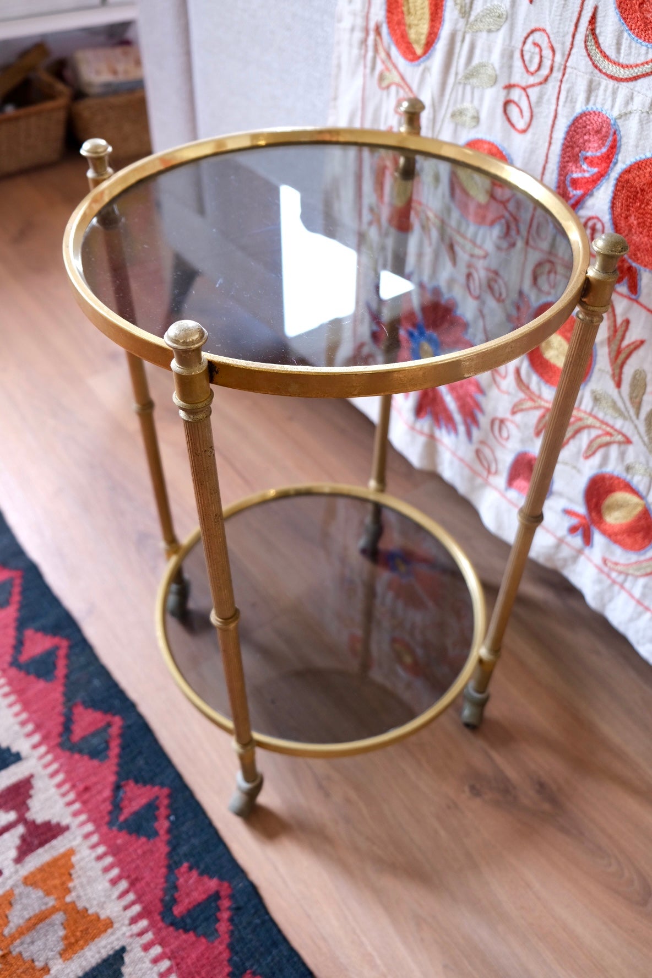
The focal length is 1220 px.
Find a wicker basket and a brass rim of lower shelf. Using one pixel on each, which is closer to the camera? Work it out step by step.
Wicker basket: at (114, 122), depth ≈ 257.1 cm
Brass rim of lower shelf: at (349, 744), depth ≈ 128.4 cm
Depths: 128.4 < 257.1
Closer: brass rim of lower shelf
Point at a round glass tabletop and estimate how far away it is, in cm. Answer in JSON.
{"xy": [334, 259], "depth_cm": 115.9}
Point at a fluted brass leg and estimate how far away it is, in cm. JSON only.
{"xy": [212, 539], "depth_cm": 106.7}
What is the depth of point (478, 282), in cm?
116.7
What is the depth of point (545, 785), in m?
1.343
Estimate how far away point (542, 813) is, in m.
1.318
